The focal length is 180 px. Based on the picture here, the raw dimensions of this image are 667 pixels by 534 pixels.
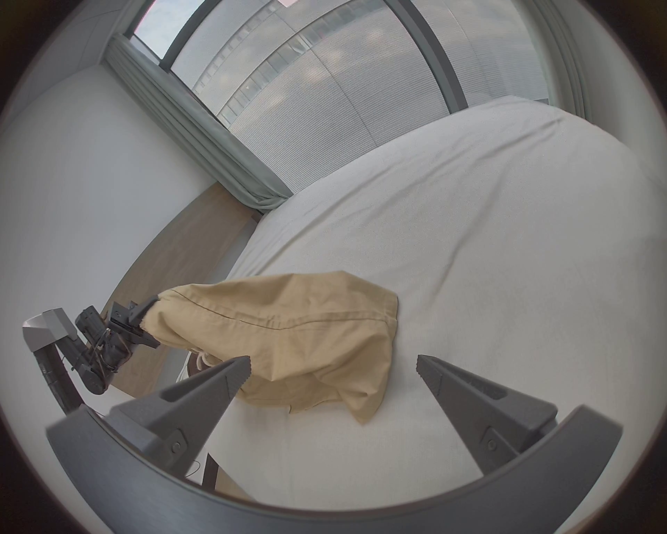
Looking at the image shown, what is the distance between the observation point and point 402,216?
1.346 feet

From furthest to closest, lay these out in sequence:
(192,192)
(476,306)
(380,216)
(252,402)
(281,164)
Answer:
(281,164)
(192,192)
(380,216)
(252,402)
(476,306)

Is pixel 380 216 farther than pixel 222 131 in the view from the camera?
No

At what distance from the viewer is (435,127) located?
0.674 metres

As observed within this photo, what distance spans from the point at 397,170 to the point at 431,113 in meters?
0.790

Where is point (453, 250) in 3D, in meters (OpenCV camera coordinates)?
(0.208, -0.029, 0.276)

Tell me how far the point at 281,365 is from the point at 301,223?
2.115 ft

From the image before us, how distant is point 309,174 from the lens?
1.257m

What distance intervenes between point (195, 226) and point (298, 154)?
854mm

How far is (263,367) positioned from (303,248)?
43.6 cm

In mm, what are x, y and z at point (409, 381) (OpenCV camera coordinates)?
(101, 151, 202)

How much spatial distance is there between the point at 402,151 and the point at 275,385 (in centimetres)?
93.0

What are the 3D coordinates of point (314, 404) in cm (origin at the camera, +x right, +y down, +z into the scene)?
(-3.1, 22.4, 25.0)

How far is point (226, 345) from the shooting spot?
0.231 m

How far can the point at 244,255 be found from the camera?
1037 mm

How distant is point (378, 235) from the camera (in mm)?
420

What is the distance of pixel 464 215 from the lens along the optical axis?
0.300m

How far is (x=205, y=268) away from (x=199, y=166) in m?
0.826

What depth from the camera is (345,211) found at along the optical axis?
59.9 centimetres

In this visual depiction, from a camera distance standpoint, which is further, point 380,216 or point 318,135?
point 318,135

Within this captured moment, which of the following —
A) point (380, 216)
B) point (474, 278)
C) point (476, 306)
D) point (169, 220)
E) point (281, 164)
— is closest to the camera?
point (476, 306)

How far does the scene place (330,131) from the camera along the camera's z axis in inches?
40.19

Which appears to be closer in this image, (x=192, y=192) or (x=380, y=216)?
(x=380, y=216)
